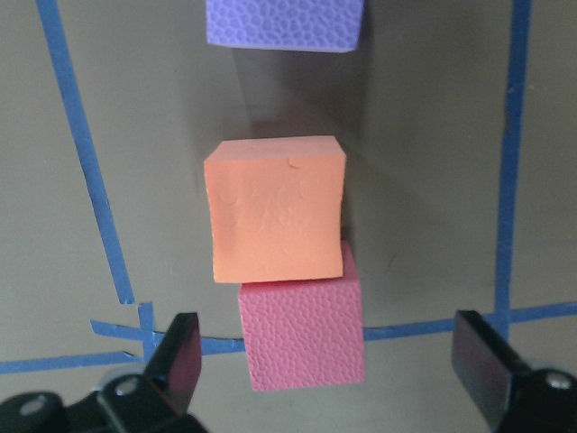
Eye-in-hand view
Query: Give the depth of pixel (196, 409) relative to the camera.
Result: It's roughly 11.8 in from the lens.
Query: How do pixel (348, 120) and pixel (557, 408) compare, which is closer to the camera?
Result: Closer: pixel (557, 408)
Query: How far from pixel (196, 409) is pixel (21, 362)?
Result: Just about 4.8 in.
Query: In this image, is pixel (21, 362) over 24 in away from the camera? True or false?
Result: False.
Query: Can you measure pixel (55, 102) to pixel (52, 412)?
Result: Best guess: 7.5 in.
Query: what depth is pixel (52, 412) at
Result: Approximately 3.6 in.
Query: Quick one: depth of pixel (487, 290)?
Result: Roughly 10.6 in from the viewpoint.
